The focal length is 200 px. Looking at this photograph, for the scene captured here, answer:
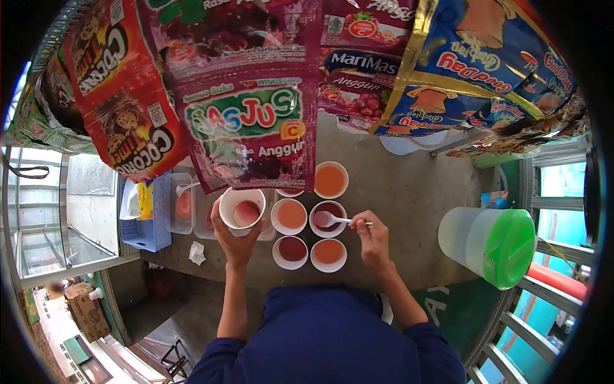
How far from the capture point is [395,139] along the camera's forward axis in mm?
346

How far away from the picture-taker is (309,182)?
0.404ft

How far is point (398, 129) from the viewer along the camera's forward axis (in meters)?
0.183

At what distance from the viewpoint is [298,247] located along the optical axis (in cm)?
50.2

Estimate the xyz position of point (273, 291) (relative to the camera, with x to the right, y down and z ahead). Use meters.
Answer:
(-0.068, 0.246, 0.471)

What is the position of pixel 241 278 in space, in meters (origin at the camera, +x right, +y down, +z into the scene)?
(-0.108, 0.149, 0.333)

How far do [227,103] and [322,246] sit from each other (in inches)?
22.92

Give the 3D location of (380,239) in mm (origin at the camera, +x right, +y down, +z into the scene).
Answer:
(138, 71, 310)

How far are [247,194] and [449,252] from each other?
0.508 metres

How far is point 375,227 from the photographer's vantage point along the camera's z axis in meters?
0.308

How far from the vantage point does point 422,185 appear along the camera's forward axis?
444 mm

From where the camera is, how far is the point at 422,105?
114mm

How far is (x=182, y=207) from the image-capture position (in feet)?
1.689

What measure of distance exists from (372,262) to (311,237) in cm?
13.5

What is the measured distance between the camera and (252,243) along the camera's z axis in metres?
0.328
